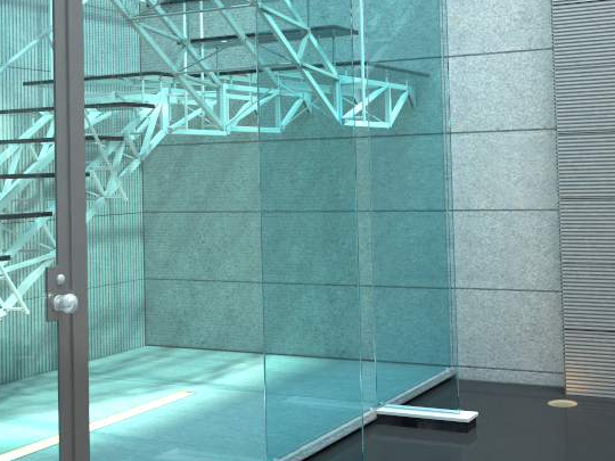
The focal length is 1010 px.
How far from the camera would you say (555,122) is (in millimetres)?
4805

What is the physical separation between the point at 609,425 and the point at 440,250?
1009 mm

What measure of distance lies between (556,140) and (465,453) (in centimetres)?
166

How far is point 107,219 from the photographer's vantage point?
9.45 feet

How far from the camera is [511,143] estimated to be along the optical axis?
5.10 m

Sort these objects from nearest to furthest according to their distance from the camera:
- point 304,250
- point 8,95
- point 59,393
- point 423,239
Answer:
1. point 8,95
2. point 59,393
3. point 304,250
4. point 423,239

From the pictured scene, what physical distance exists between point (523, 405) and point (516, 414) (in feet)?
0.58

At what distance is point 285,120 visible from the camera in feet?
11.6

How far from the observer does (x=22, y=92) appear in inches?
101

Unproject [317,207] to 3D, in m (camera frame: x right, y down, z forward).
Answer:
(0.03, -0.08, 3.51)

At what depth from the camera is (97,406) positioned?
9.39ft

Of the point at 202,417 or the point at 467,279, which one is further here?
the point at 467,279

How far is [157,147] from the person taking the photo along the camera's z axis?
3079 mm

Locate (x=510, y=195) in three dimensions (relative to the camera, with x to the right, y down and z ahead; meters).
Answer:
(1.03, -0.18, 5.12)

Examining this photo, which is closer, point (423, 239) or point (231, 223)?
point (231, 223)

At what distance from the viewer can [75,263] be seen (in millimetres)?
2757

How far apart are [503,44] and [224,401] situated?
2573 mm

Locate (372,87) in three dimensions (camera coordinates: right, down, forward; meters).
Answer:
(0.29, -0.63, 4.41)

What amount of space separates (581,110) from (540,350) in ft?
4.01

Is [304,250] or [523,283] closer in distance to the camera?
[304,250]

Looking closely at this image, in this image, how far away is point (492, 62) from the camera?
5114mm

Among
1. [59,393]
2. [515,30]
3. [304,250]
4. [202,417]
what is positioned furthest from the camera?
[515,30]

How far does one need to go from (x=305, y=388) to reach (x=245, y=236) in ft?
1.87
